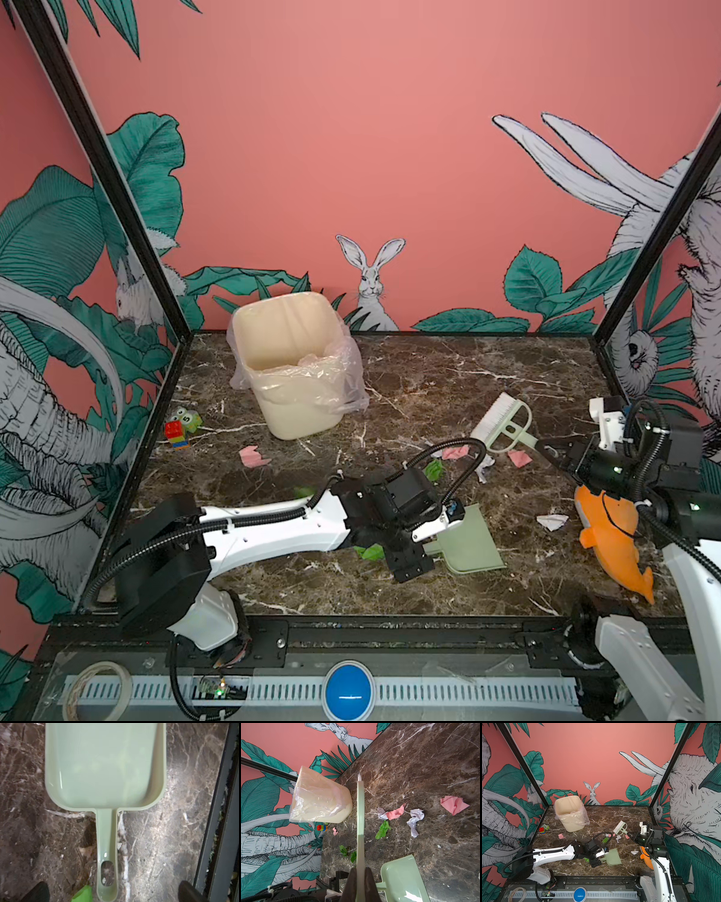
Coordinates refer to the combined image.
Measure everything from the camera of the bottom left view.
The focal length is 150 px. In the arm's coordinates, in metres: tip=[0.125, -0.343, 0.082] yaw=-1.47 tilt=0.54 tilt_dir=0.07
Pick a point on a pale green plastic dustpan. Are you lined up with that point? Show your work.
Pale green plastic dustpan: at (103, 756)
Going straight down, the gripper lands at: (109, 858)
Gap right in the picture ≈ -0.006 m
Gap up in the picture ≈ 0.107 m
Picture right, in the arm's axes = (cos(yaw), sin(yaw)) = (cos(-1.47), sin(-1.47)) = (0.101, -0.995)
Picture up, in the arm's axes = (-sin(yaw), cos(yaw)) = (0.995, 0.101)
Move = gap right * picture right + gap up * picture up = -0.006 * (0.101, -0.995) + 0.107 * (0.995, 0.101) = (0.106, 0.017) m
Goal = tip + move = (0.125, -0.343) + (0.106, 0.017) = (0.231, -0.326) m
Length of the move = sqrt(0.106^2 + 0.017^2) = 0.107 m
Lined up (within 0.02 m)? 0.107 >= 0.02, so no
